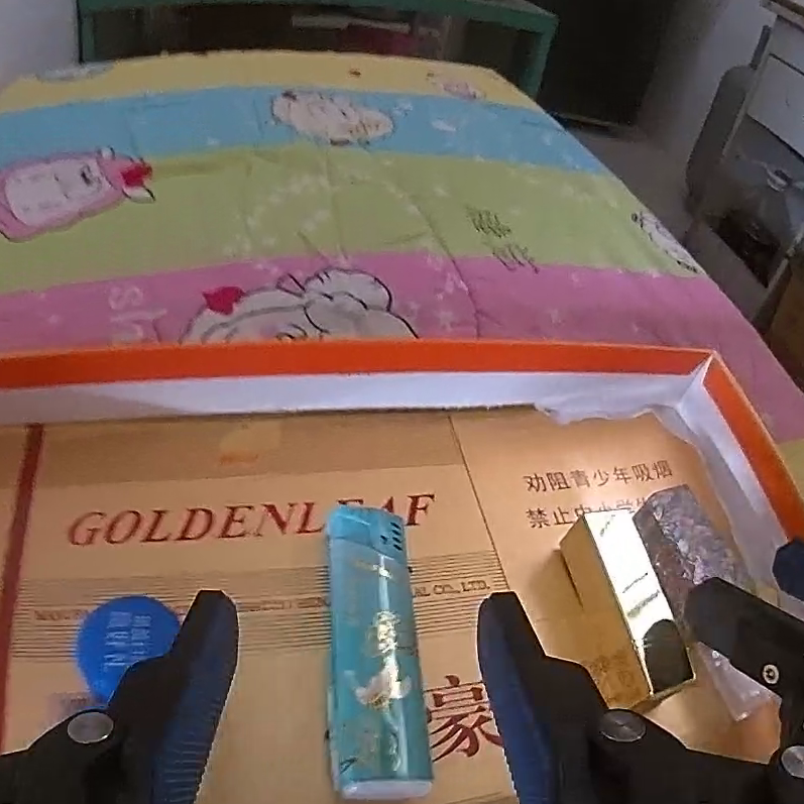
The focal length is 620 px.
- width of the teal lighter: 2.3 centimeters
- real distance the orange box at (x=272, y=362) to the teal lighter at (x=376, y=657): 9.8 centimeters
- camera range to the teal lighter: 14.9 centimeters
